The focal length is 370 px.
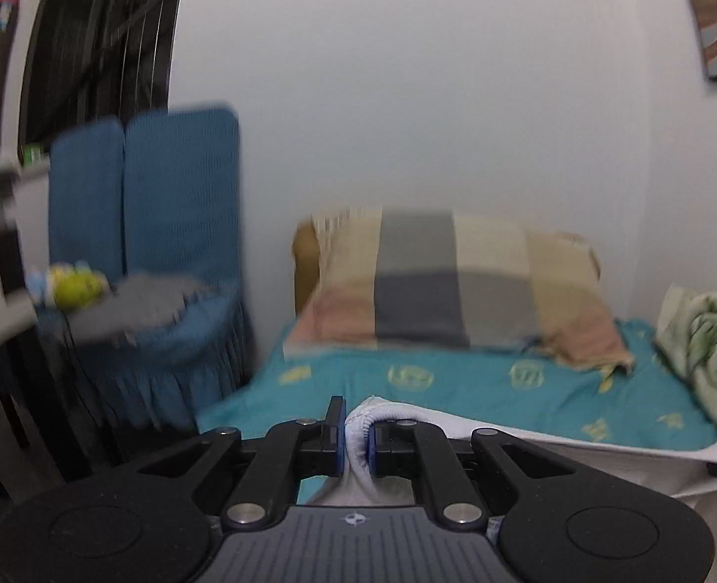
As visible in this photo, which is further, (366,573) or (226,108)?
(226,108)

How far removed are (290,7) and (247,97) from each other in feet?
1.006

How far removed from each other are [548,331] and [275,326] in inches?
29.26

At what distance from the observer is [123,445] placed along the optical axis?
0.810m

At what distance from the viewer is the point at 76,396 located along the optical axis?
0.604 meters

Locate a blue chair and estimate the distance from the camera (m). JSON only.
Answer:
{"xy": [164, 230], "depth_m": 0.915}

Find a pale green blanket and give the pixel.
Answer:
(709, 348)

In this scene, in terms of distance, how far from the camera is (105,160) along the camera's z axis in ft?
2.701

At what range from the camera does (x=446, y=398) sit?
0.491 m

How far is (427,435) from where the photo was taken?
0.314 feet

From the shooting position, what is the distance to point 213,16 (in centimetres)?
81.2

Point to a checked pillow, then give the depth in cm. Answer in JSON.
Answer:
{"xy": [451, 289], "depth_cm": 68.6}

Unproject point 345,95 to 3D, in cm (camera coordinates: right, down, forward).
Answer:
(-3.3, -52.0, 88.3)

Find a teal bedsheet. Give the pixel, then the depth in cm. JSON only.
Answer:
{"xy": [476, 393], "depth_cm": 49.8}

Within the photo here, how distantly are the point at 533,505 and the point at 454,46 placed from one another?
1.076 metres

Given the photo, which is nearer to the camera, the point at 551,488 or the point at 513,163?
the point at 551,488

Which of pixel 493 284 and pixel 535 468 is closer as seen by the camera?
pixel 535 468

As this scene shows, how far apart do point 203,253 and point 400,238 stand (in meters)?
0.539

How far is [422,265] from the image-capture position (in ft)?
2.362

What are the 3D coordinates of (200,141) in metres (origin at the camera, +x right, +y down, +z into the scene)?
(-0.425, -0.415, 0.888)

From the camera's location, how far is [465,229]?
0.775m
